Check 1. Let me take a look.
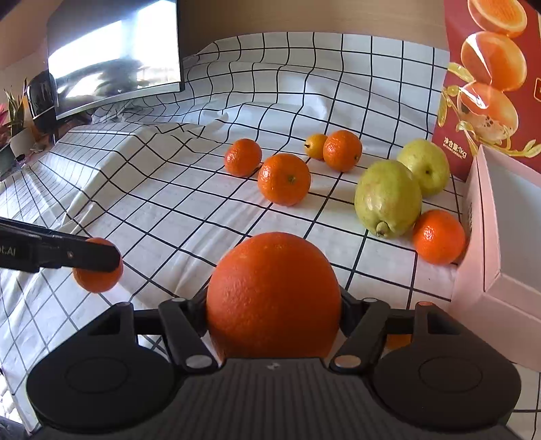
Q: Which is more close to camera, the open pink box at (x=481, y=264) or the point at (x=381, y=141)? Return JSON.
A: {"estimate": "open pink box at (x=481, y=264)"}
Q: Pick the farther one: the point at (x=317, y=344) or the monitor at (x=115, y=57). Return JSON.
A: {"estimate": "monitor at (x=115, y=57)"}
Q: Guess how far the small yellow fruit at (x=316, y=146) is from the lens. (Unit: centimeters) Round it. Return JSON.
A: {"estimate_cm": 29}
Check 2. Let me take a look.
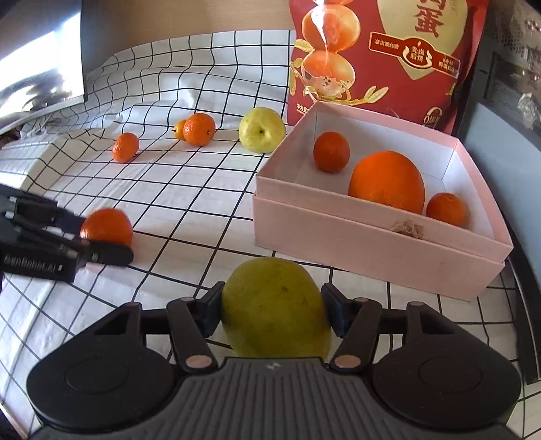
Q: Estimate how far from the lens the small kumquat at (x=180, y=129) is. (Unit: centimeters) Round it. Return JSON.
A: {"estimate_cm": 34}
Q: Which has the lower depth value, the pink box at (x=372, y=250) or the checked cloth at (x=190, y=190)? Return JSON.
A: {"estimate": "pink box"}
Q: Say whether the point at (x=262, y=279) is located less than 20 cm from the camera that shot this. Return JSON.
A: {"estimate": true}
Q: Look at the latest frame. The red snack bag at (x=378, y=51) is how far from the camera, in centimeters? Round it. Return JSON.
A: {"estimate_cm": 23}
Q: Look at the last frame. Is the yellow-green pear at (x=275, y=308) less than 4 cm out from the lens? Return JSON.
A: {"estimate": false}
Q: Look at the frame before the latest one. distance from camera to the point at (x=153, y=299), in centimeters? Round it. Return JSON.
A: {"estimate_cm": 17}
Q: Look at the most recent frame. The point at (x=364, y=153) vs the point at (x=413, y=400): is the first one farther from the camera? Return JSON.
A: {"estimate": true}
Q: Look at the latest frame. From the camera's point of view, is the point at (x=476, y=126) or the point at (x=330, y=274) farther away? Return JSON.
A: {"estimate": "point at (x=476, y=126)"}
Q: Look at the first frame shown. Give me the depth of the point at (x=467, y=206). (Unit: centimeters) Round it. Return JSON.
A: {"estimate_cm": 20}
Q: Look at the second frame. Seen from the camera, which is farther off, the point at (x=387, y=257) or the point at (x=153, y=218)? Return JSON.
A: {"estimate": "point at (x=153, y=218)"}
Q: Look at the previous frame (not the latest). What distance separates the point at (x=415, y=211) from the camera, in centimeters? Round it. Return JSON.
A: {"estimate_cm": 17}
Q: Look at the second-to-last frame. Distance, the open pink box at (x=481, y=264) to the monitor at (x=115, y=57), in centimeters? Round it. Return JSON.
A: {"estimate_cm": 63}
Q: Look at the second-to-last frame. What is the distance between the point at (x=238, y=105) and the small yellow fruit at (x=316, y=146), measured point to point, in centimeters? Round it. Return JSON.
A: {"estimate_cm": 17}
